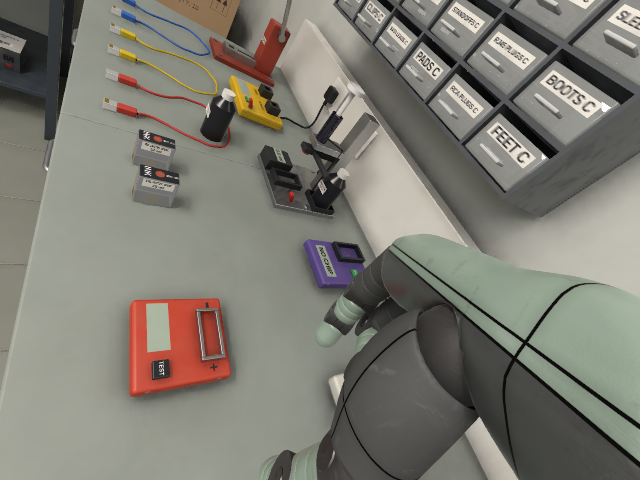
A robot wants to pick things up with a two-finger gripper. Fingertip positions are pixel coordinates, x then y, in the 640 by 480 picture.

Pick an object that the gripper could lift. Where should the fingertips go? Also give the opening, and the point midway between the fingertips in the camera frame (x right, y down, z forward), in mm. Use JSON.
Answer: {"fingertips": [[121, 185], [184, 196]], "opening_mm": 82, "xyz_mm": [-241, -71, 442]}

